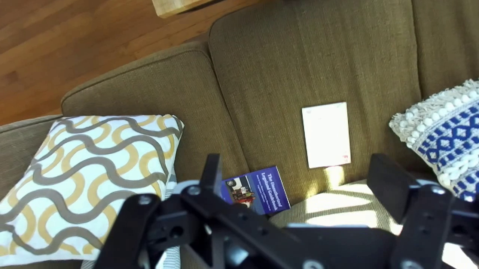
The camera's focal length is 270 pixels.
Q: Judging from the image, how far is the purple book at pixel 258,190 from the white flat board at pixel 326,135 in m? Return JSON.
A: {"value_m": 0.279}
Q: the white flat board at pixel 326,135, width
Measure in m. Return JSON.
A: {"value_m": 0.127}
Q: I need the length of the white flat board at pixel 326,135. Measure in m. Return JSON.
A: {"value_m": 0.188}
